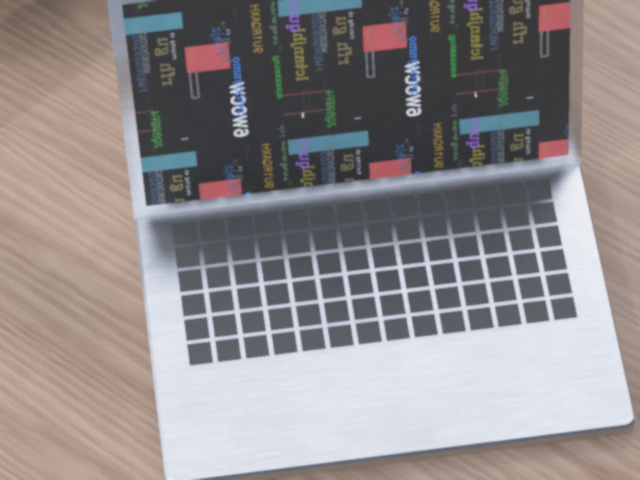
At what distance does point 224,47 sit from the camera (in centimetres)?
185.1

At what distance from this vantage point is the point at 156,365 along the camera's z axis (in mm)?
1878

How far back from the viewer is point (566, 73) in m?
1.90

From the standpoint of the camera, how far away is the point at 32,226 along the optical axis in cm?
194.9

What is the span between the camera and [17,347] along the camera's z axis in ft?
6.23

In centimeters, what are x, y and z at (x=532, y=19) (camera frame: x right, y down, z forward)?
(14.1, -14.6, 186.8)

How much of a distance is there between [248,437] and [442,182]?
23.7 cm

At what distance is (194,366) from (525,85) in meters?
0.29

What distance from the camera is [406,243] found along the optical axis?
75.76 inches

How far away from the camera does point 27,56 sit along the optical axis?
2.02 metres

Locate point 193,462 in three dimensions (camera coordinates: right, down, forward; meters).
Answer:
(-0.083, 0.146, 1.841)

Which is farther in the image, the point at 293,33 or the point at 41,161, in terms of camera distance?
the point at 41,161

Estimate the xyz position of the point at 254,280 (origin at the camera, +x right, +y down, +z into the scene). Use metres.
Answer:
(-0.044, 0.027, 1.910)

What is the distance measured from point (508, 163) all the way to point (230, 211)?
0.20 metres

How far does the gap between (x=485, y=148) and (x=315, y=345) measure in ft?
0.61

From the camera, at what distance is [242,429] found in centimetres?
185.3

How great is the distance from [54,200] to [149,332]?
13.2 centimetres

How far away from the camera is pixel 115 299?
6.295 ft

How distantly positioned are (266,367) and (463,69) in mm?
239

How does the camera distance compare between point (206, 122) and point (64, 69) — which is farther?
point (64, 69)
